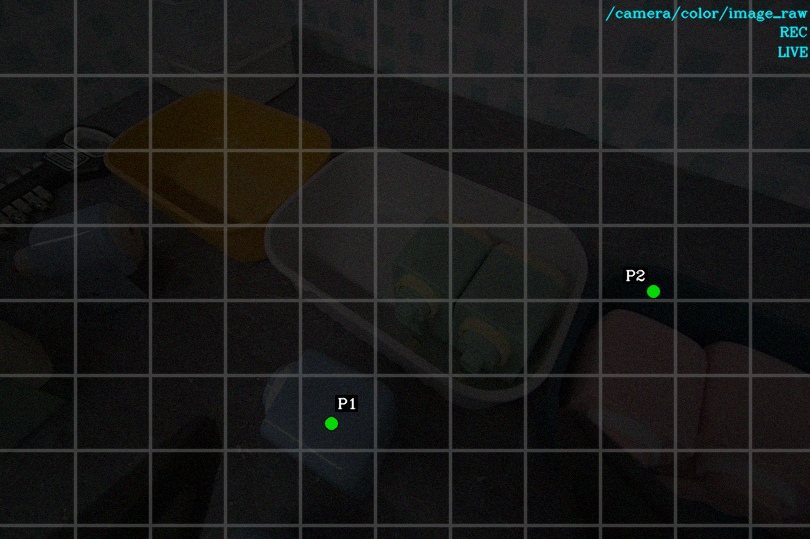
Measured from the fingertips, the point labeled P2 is 26.0 cm away.
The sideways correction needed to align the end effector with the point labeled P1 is 3.0 cm left.
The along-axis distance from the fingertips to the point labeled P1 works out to 6.5 cm.
